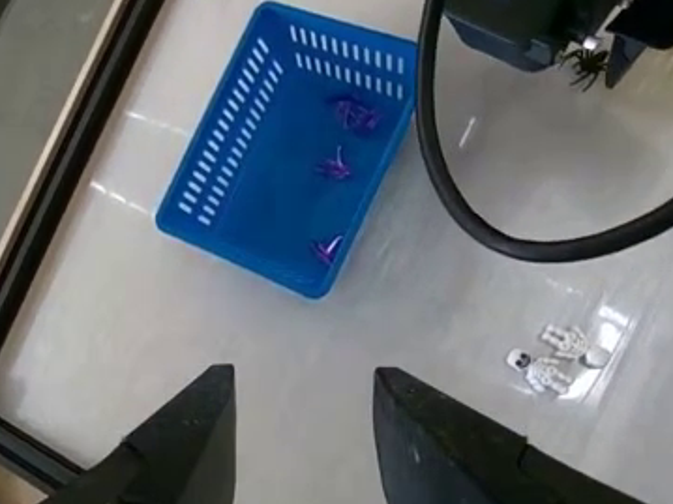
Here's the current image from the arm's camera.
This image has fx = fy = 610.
checking depth order, pixel (x=74, y=379) or pixel (x=152, y=476) nearer the camera?
Pixel (x=152, y=476)
Estimate how far from the lens the blue basket at (x=284, y=152) is.
404 mm
Are the camera and pixel (x=173, y=207) separated by more than 600 mm? True or false?
False
Tell me the distance from the camera to pixel (x=471, y=499).
70 mm
Can you estimate how far the blue basket at (x=284, y=152) is from pixel (x=152, y=476)?
353 mm
